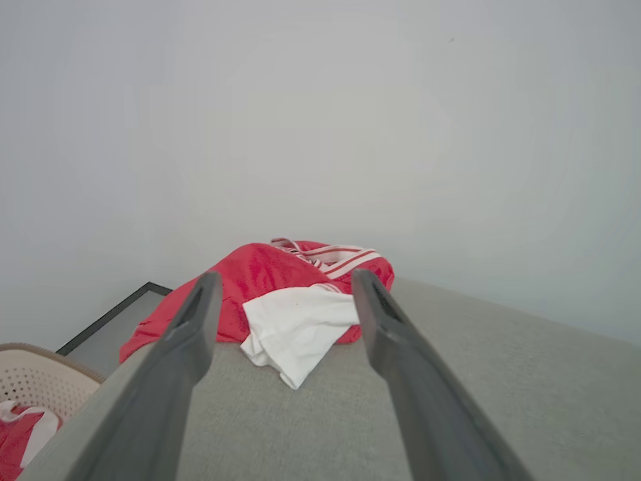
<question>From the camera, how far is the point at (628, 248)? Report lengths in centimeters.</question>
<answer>Approx. 57.5 cm</answer>
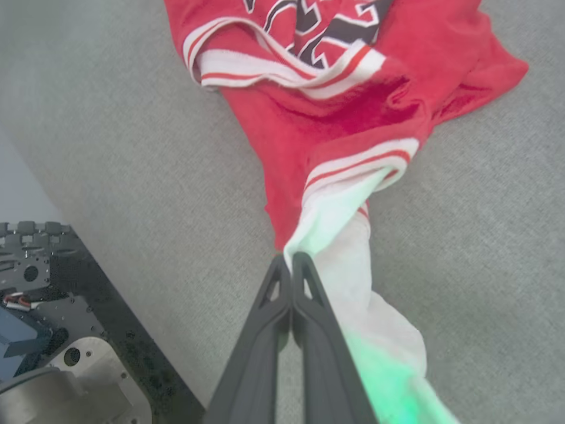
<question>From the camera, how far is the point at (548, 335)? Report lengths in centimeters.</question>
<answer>Approx. 17.6 cm</answer>
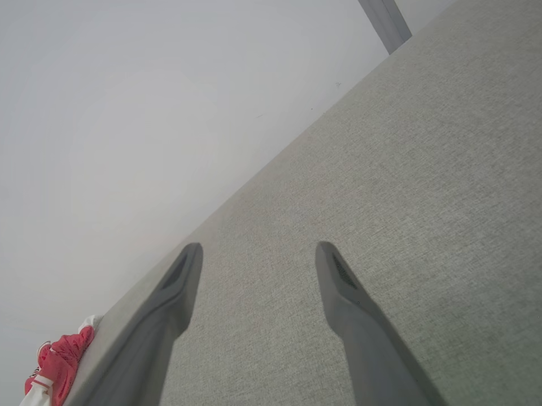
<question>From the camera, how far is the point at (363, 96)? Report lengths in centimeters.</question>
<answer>Approx. 34.4 cm</answer>
